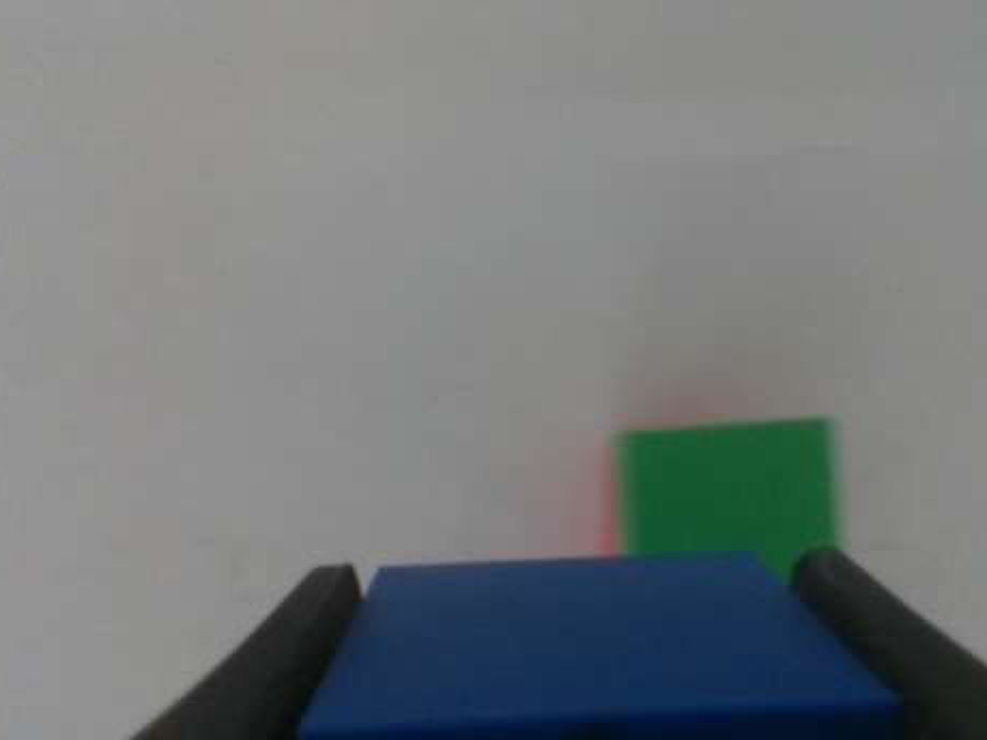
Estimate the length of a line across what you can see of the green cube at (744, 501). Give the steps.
Real size ≈ 5.0 cm
Edge pixels: (623, 508), (833, 497)
Size in the image = √((833 - 623)² + (508 - 497)²) = 210 px
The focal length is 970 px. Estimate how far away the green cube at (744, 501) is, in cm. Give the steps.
Depth = focal length · real size / size in the image = 970 · 5.0 / 210 = 23.1 cm
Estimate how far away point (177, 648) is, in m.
0.315
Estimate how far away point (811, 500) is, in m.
0.229
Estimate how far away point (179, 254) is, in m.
0.326
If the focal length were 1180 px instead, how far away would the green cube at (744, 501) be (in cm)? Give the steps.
Depth = focal length · real size / size in the image = 1180 · 5.0 / 210 = 28.1 cm
